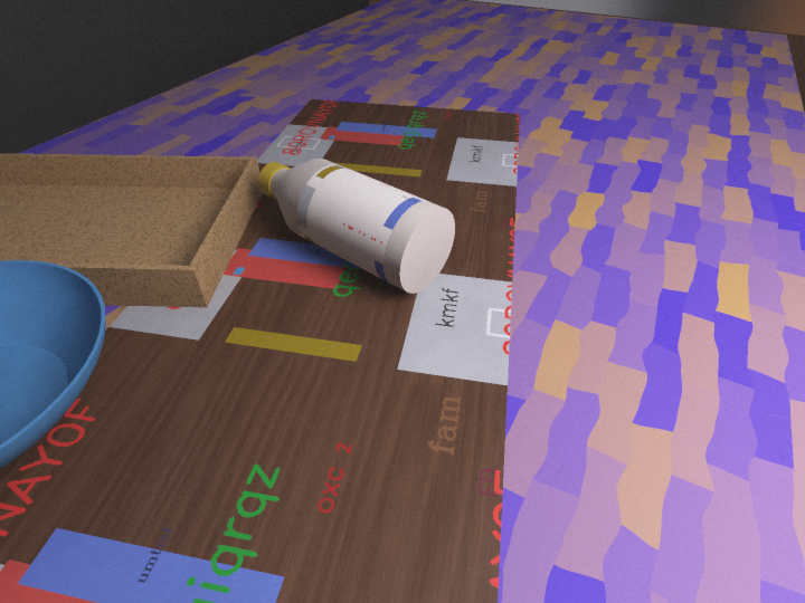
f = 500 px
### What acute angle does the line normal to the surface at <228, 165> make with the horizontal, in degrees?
0 degrees.

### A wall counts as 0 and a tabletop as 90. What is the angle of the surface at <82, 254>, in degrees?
90 degrees.

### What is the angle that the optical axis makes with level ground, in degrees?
42 degrees.

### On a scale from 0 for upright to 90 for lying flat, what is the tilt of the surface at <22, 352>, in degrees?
90 degrees.

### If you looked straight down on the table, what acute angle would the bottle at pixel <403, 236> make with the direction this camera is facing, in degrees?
51 degrees.

